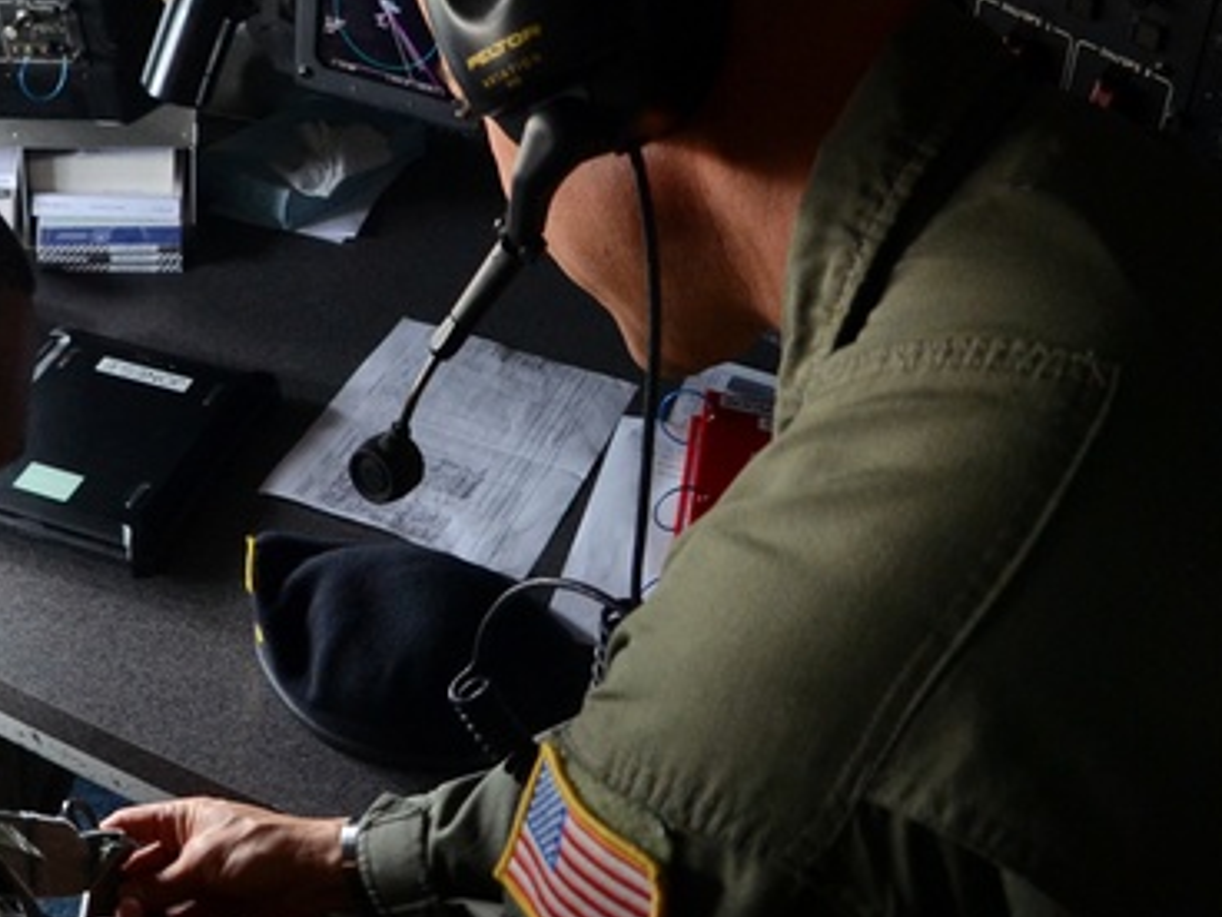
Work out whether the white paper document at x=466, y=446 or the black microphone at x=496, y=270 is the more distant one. The white paper document
